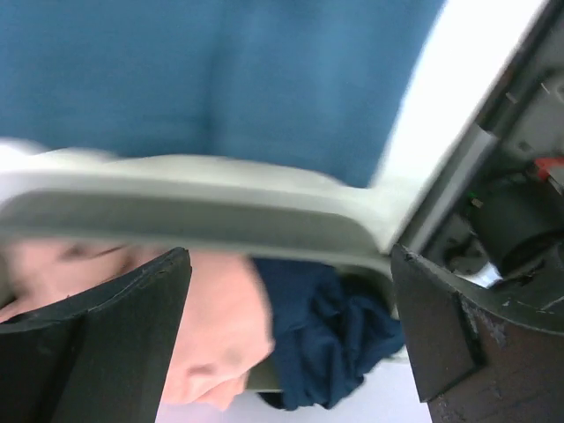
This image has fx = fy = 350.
Checking alignment with the salmon-pink t-shirt at [217, 326]: does the arm go left or right? Left.
Sighting down the gripper, is the teal-blue t-shirt at [220, 79] within 0.02 m of that line? (yes/no) No.
Compute the depth of the dark navy t-shirt at [326, 335] in camera coordinates. Approximately 0.342 m.
Exercise: find the lateral displacement from the fingertips to the dark navy t-shirt at [326, 335]. 0.038 m to the right.
